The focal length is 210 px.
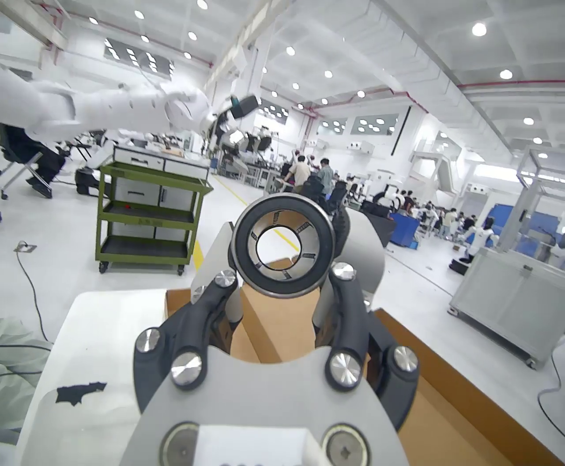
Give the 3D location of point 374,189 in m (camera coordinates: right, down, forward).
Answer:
(1.679, -0.608, 3.568)

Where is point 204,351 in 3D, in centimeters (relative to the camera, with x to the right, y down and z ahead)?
(-2.2, 3.8, 6.3)

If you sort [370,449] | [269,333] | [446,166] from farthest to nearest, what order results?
1. [446,166]
2. [269,333]
3. [370,449]

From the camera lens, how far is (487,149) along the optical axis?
534.1 cm

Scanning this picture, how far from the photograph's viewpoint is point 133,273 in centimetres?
153.9

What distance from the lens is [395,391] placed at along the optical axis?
0.193ft

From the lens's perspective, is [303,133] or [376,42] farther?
[303,133]

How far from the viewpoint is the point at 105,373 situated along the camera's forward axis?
395 millimetres

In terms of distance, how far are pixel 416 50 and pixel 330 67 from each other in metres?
2.210

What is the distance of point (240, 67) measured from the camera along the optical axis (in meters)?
4.528

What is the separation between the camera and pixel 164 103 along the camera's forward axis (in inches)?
18.67

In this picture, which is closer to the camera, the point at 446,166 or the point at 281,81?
the point at 446,166

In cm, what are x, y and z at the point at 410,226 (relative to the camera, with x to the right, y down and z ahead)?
(264.6, 1.3, 405.7)

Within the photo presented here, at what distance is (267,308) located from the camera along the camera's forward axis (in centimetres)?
58.9

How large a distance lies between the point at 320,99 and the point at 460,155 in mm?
4536

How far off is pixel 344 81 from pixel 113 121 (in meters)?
6.524

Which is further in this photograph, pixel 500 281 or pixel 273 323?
pixel 500 281

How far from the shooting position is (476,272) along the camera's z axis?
86.17 inches

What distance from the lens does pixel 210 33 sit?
4882mm

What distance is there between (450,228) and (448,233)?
160 mm

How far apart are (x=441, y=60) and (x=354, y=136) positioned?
3032 millimetres

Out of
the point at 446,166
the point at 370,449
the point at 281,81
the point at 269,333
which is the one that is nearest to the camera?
the point at 370,449

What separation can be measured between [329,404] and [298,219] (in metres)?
0.079
